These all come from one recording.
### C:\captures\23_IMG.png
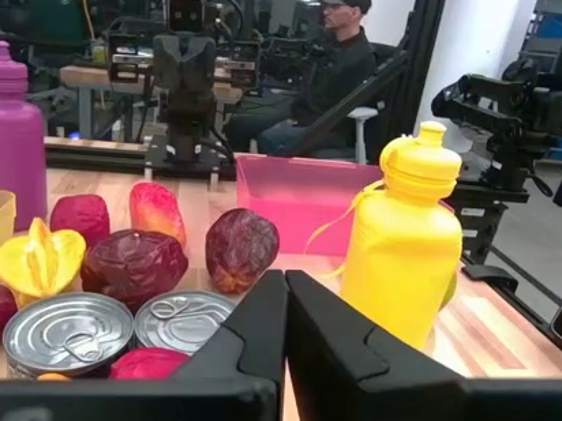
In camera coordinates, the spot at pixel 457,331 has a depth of 42.8cm.
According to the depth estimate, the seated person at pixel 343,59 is 208.3cm from the camera.
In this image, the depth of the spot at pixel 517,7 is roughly 379.1cm.
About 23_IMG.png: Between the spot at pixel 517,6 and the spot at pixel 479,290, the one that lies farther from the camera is the spot at pixel 517,6.
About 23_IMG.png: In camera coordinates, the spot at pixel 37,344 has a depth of 28.1cm.
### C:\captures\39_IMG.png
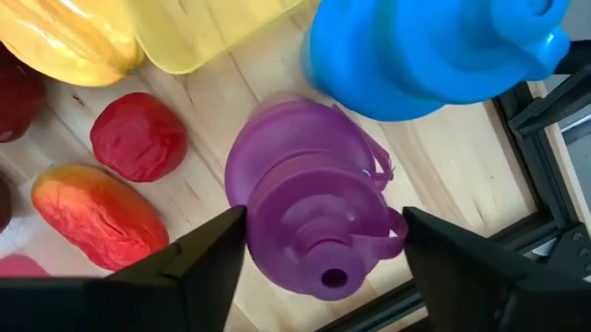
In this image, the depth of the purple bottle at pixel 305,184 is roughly 9.5cm.
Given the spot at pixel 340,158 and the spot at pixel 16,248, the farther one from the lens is the spot at pixel 16,248.
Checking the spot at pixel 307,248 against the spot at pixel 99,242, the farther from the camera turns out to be the spot at pixel 99,242.
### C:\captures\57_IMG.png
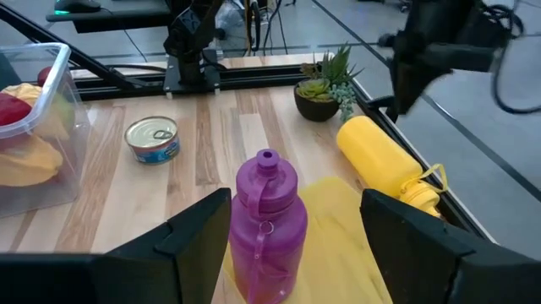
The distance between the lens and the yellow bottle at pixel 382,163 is 40.5cm.
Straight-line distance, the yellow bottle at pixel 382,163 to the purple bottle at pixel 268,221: 25.8cm.
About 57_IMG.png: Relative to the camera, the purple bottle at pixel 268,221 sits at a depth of 21.2cm.
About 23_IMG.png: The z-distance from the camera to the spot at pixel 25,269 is 33.3cm.
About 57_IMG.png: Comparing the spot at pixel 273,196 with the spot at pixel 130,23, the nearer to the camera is the spot at pixel 273,196.
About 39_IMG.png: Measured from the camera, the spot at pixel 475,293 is 6.8cm away.
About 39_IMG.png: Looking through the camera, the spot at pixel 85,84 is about 20.7cm away.
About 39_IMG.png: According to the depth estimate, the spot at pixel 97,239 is 23.1cm from the camera.
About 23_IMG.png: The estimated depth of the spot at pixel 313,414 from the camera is 7.9cm.
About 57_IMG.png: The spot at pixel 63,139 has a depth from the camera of 39.3cm.
